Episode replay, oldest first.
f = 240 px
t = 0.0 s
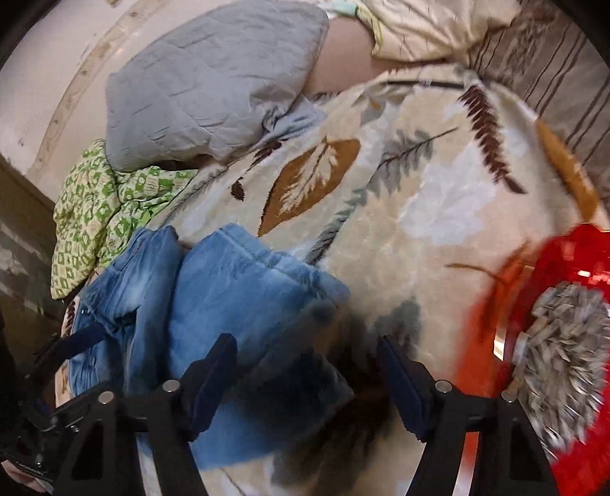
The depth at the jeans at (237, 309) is 16.4 cm.
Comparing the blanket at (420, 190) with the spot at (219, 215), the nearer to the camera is the blanket at (420, 190).
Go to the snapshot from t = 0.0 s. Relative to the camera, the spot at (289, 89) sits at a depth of 36.3 cm.
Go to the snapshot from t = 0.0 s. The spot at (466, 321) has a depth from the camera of 13.6 cm.
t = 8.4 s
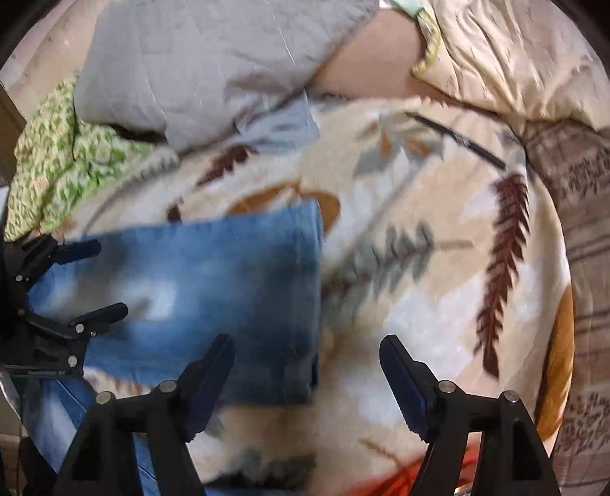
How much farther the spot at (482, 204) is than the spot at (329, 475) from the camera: 8.1 cm.
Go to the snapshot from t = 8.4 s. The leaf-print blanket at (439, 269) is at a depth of 18.1 cm.
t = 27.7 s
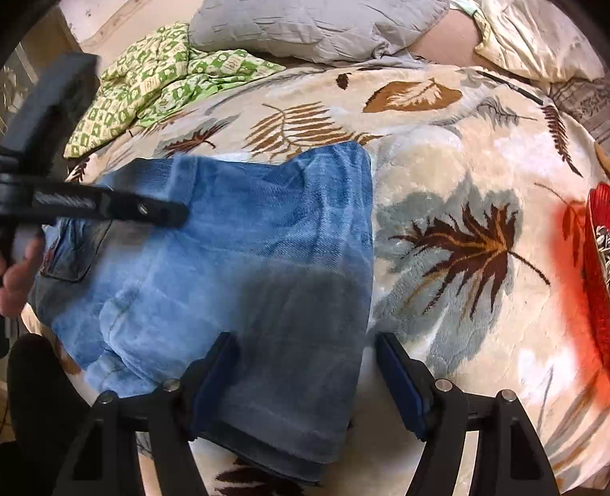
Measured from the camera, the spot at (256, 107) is 30.6 cm away.
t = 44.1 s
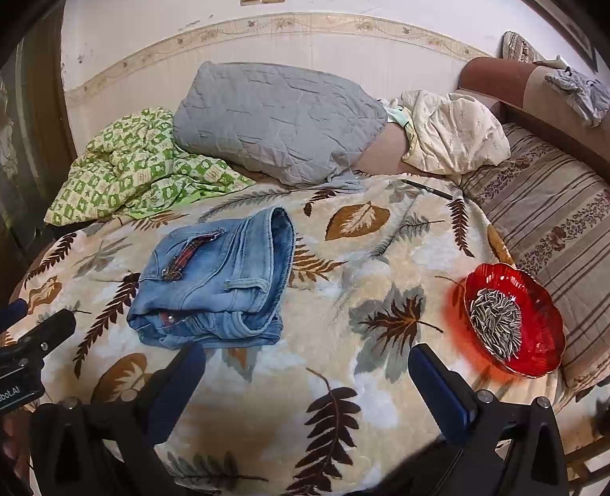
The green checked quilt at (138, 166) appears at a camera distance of 49.6 cm.
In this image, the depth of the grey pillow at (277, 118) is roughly 54.4 cm.
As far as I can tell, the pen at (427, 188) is 59.4 cm from the camera.
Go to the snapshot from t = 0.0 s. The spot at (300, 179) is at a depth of 29.6 cm.
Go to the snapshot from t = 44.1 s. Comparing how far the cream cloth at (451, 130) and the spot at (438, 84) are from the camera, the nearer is the cream cloth at (451, 130).
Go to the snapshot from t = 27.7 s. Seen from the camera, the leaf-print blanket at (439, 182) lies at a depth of 13.0 cm.
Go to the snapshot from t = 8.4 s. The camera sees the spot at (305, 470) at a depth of 12.3 cm.
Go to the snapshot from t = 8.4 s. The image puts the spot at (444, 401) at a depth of 5.8 cm.
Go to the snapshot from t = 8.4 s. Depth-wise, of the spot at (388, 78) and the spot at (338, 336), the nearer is the spot at (338, 336).
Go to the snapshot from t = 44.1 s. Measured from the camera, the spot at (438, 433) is 17.5 cm away.
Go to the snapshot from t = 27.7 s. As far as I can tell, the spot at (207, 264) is 13.2 cm from the camera.
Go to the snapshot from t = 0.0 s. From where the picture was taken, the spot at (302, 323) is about 13.8 cm away.
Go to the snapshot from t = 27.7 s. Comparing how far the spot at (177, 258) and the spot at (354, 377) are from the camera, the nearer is the spot at (354, 377).
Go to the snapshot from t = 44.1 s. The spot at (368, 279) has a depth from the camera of 30.8 cm.
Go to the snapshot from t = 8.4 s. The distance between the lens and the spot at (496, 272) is 16.7 cm.
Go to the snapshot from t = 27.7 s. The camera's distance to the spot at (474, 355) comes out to 9.3 cm.
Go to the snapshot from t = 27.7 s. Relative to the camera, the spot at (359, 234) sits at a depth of 11.3 cm.
